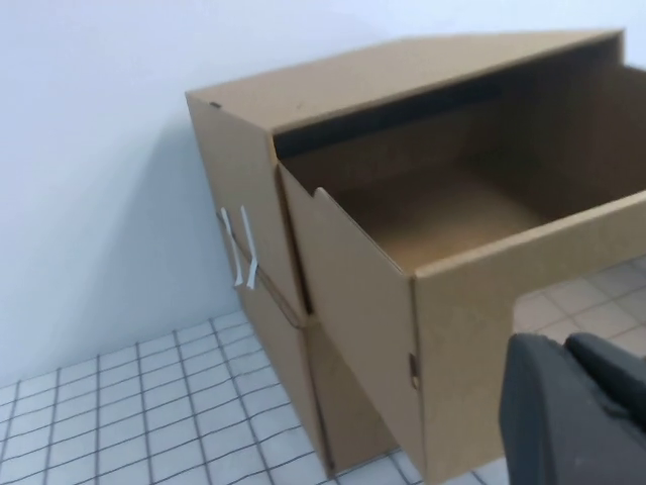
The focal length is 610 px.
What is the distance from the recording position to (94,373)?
721 mm

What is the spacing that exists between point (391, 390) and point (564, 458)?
0.812ft

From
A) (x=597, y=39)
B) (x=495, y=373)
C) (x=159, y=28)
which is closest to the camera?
(x=495, y=373)

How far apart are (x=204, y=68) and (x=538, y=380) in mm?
628

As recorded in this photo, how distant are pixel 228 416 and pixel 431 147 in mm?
333

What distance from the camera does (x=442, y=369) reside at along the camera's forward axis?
269mm

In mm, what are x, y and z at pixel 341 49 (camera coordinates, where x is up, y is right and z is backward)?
(230, 29, -699)

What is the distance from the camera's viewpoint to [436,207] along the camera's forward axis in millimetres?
540

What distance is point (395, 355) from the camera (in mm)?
289

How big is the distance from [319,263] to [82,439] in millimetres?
374

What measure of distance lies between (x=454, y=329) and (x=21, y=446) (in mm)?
527

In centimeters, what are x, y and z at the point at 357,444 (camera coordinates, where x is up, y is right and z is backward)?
(-15.4, 3.3, -49.0)

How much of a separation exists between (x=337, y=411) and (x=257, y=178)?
18.9 cm

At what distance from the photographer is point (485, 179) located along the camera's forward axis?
57.3cm

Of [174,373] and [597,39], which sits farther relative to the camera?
[174,373]

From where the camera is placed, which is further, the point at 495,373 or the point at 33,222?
the point at 33,222

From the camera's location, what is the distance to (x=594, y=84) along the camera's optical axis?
475 mm

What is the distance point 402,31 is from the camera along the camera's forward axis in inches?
28.16

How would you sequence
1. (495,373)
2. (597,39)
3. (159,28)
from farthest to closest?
(159,28) > (597,39) > (495,373)

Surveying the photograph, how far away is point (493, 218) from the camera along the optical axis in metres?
0.500

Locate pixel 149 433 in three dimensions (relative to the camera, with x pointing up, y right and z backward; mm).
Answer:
(-177, -161, -593)

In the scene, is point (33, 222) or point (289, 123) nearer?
point (289, 123)

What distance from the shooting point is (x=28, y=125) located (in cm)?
63.0
